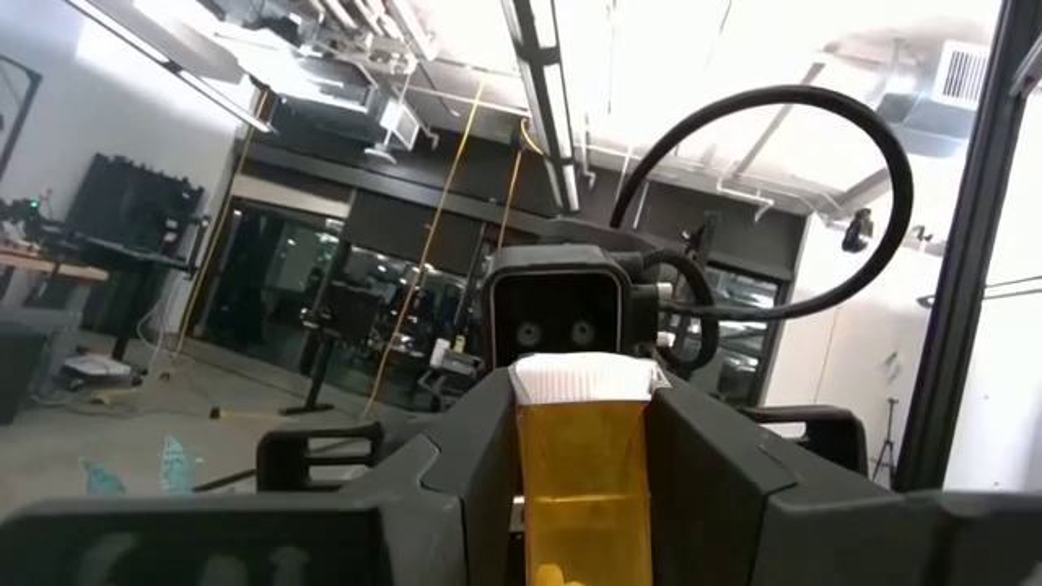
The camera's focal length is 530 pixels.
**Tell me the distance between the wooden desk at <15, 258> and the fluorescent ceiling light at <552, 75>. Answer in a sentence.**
distance from the wooden desk at <15, 258> to the fluorescent ceiling light at <552, 75> is roughly 313.1 cm

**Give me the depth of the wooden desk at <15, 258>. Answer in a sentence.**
The wooden desk at <15, 258> lies at roughly 288.8 cm from the camera.

